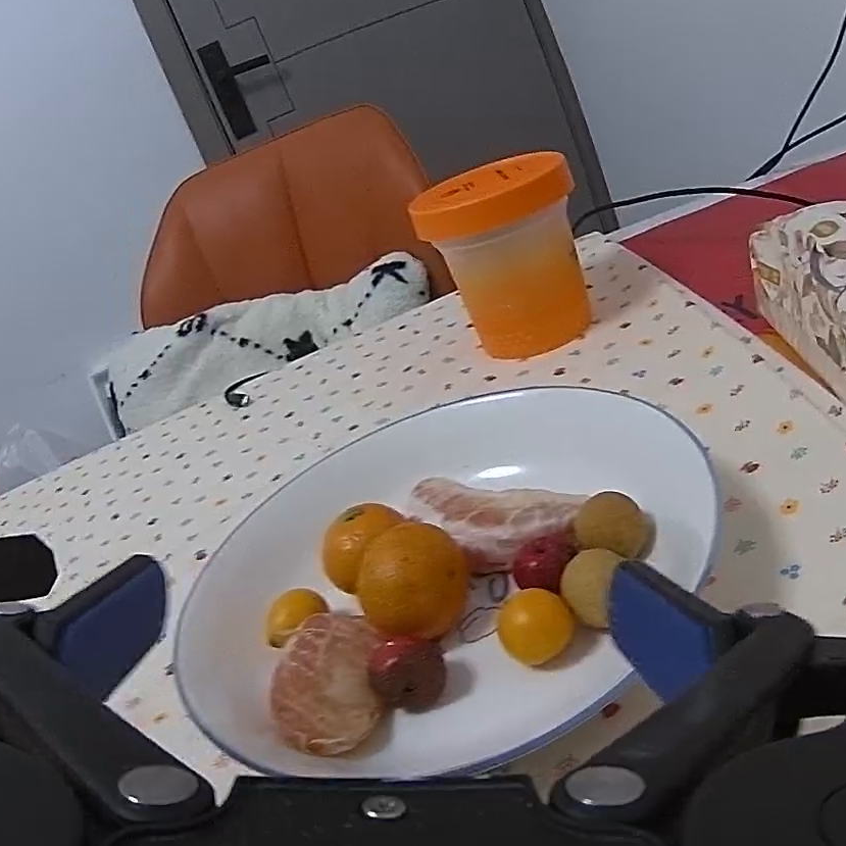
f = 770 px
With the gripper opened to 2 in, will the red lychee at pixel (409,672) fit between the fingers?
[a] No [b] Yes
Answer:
b
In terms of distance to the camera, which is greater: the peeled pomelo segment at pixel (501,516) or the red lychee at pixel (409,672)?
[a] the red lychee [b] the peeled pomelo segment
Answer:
b
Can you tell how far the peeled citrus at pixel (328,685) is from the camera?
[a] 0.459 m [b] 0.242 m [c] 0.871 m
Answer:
b
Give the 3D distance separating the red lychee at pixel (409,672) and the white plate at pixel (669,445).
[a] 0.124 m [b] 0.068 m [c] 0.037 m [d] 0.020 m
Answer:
a
